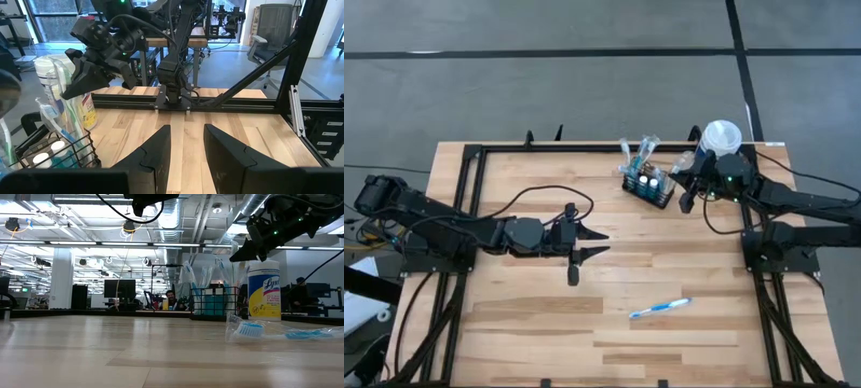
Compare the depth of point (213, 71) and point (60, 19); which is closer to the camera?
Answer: point (213, 71)
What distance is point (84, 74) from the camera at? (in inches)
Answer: 12
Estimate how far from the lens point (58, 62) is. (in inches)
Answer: 15
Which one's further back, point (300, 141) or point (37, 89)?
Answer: point (37, 89)
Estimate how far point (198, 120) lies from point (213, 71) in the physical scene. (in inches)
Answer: 105
